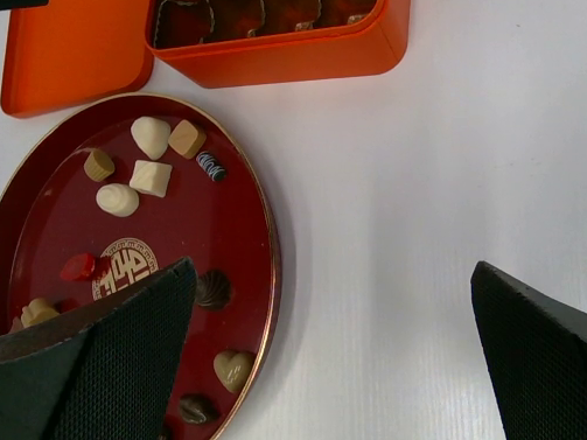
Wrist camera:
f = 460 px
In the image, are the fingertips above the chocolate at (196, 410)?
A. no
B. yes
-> B
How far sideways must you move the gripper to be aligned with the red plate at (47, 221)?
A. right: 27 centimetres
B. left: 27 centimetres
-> B
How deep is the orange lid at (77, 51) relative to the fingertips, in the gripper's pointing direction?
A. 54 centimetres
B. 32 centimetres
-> B
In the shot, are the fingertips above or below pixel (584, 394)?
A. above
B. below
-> A
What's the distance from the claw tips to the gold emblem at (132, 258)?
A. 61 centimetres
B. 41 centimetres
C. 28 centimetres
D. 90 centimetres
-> C
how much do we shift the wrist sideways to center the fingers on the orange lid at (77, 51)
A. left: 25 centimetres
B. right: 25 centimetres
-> A
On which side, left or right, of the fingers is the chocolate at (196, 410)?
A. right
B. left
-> B
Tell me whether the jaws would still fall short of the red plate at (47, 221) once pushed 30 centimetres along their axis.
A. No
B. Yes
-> A
